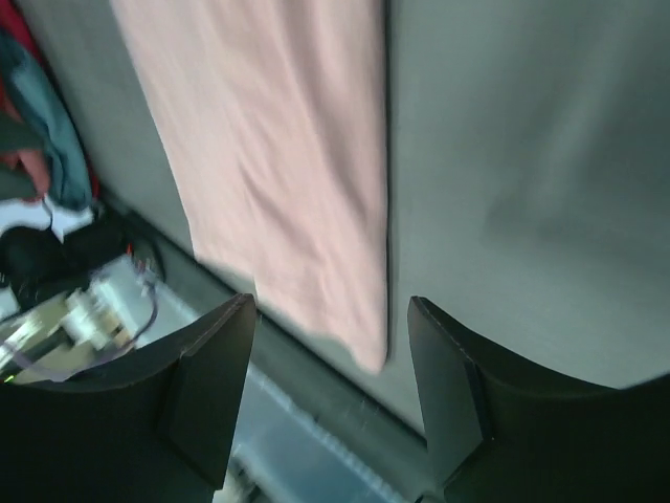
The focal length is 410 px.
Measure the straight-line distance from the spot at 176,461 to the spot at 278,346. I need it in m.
0.307 metres
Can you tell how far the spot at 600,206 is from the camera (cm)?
13.2 centimetres
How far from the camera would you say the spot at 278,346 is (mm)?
381 millimetres
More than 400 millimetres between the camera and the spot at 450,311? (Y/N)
N
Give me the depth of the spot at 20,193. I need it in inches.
9.6 inches
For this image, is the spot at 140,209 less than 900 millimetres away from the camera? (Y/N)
Y
